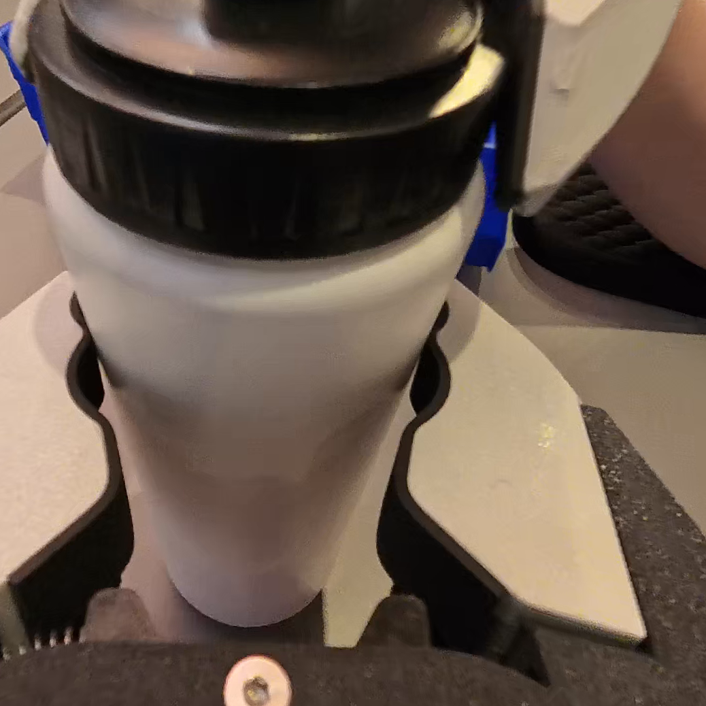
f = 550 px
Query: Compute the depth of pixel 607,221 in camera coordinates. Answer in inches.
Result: 14.7 in
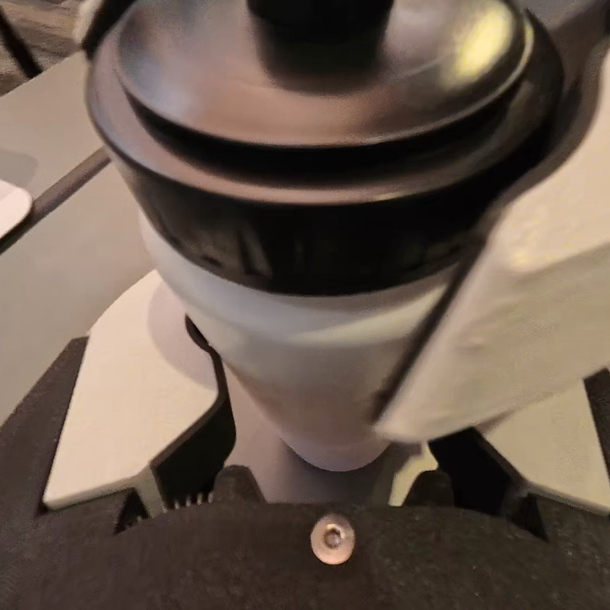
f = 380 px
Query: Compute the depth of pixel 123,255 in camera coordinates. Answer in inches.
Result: 11.8 in
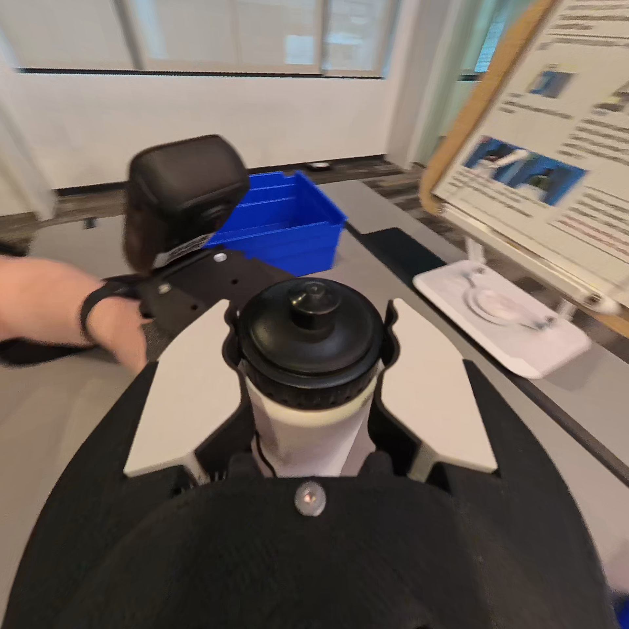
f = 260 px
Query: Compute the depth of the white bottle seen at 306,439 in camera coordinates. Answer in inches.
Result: 4.7 in
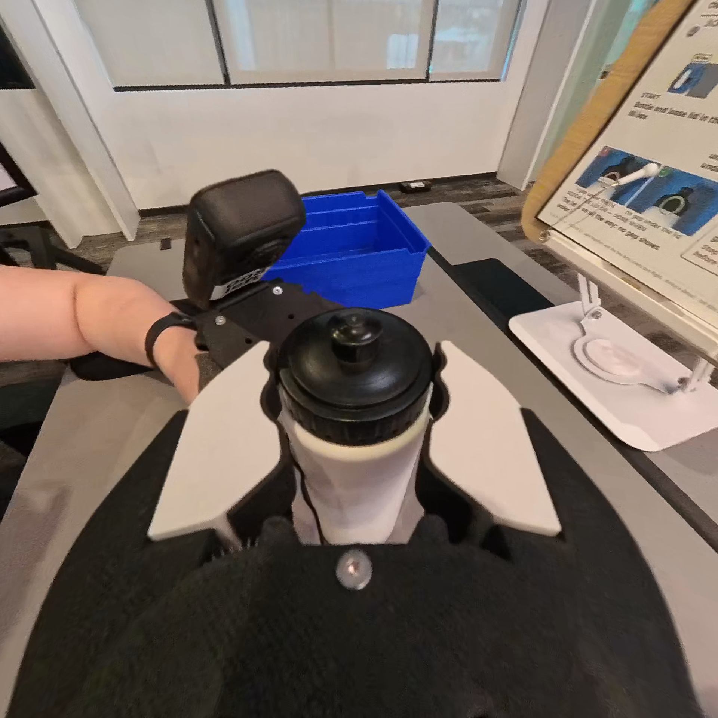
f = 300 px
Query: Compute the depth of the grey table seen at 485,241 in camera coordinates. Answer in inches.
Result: 24.6 in
